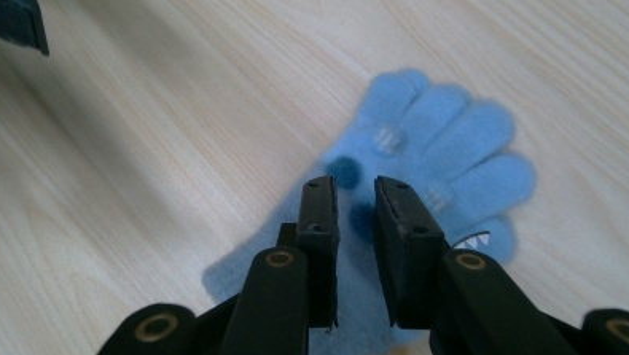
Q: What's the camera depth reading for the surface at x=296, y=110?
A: about 0.163 m
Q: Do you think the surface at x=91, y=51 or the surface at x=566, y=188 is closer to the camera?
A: the surface at x=566, y=188
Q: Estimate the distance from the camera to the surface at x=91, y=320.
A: about 0.153 m
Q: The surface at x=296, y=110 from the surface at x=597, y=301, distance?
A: about 0.148 m
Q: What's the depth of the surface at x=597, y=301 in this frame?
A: about 0.134 m
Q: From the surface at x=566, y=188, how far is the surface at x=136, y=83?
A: about 0.205 m
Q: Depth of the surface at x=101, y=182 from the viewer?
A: about 0.166 m
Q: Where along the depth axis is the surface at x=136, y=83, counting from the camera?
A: about 0.175 m
